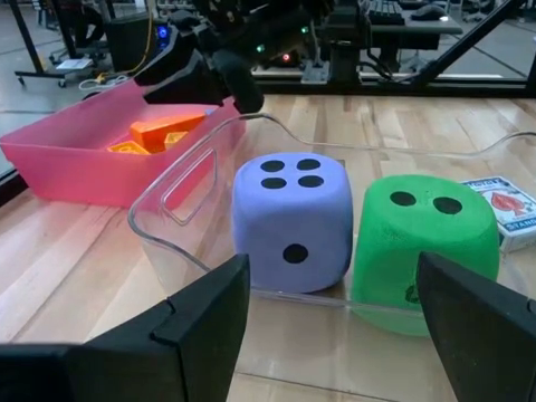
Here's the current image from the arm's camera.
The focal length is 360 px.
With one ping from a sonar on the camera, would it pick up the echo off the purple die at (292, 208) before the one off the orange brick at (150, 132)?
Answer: yes
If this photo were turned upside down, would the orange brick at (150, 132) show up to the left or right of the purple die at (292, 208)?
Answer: right
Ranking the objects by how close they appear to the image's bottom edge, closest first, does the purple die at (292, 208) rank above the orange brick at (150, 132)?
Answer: yes
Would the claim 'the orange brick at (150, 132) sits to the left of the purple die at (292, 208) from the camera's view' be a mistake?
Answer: no
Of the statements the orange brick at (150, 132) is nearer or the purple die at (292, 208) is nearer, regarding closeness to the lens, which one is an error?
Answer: the orange brick is nearer
